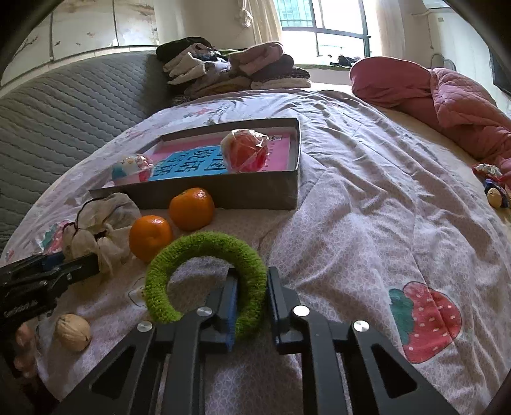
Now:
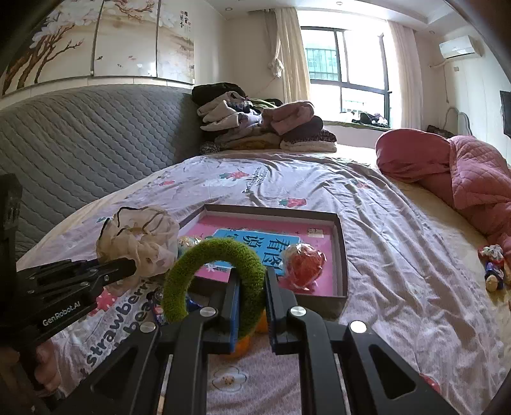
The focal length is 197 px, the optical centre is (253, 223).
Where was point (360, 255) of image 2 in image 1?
[325, 152]
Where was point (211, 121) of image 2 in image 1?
[178, 74]
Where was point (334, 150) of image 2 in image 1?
[308, 85]
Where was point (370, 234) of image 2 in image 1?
[339, 136]
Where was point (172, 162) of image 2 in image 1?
[141, 119]
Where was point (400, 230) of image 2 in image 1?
[375, 134]
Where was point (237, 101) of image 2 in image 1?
[203, 52]
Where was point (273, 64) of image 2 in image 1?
[241, 15]
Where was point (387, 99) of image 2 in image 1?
[367, 43]
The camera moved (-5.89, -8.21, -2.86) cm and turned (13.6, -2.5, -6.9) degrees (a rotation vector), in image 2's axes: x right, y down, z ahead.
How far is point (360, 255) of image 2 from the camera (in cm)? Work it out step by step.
Match in image 1: (325, 152)
Lens distortion: too large to triangulate
Depth by eye ≈ 29.7 cm
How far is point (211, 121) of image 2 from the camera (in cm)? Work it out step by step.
Match in image 1: (178, 74)
Lens distortion: too large to triangulate
Depth by eye ≈ 129.0 cm
